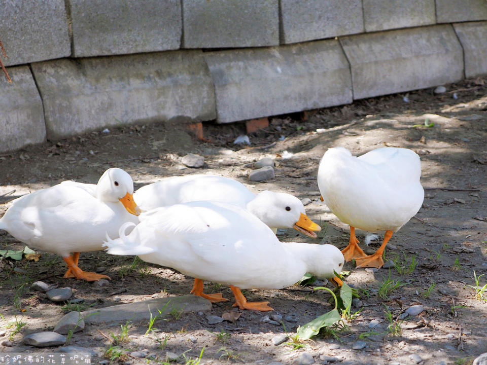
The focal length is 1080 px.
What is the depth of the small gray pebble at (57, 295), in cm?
648.0
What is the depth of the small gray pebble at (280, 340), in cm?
562.5
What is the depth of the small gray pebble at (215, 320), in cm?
602.3
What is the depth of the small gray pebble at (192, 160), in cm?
1150.8
